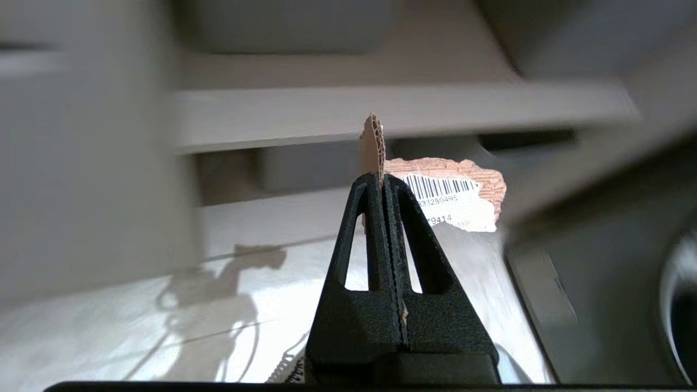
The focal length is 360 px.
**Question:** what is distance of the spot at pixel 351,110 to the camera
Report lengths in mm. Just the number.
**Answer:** 455

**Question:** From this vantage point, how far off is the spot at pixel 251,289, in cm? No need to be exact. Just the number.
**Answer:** 76

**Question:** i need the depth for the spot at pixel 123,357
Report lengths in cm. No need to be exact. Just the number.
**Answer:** 64

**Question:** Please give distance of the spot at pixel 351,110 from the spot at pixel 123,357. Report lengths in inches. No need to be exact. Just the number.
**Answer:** 24

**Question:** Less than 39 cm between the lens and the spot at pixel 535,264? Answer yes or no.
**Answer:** no

